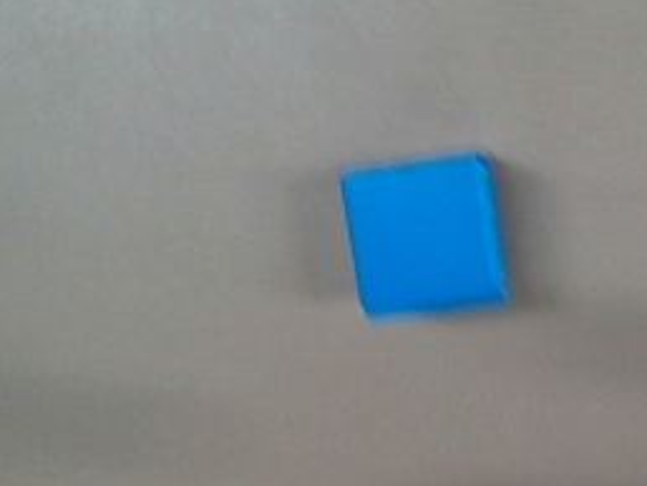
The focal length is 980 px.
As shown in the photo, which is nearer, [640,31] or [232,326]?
[640,31]

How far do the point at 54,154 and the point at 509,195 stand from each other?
0.17 metres

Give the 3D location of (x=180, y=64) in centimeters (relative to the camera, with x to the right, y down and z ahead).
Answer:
(-5.2, -6.6, 38.3)

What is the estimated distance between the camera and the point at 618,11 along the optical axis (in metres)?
0.35

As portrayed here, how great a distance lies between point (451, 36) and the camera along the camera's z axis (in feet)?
1.19

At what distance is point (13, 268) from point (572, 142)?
8.76 inches

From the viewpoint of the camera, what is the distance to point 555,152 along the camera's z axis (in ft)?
1.18

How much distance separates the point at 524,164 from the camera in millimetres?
362

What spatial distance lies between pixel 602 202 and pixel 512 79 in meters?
0.06

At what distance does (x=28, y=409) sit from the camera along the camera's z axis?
41.1cm

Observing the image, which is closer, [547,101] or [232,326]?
[547,101]

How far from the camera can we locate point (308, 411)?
389mm

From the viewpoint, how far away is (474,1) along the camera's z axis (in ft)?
1.18

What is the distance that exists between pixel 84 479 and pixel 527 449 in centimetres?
18.0

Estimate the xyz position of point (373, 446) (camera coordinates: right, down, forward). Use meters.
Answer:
(0.020, 0.081, 0.385)

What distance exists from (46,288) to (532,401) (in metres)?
0.20

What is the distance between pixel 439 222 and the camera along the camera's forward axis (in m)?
0.32

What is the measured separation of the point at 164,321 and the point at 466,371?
0.12m

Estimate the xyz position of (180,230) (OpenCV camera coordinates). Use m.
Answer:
(-0.054, -0.004, 0.390)

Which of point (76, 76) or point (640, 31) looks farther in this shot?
point (76, 76)

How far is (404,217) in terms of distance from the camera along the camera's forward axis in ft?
1.06
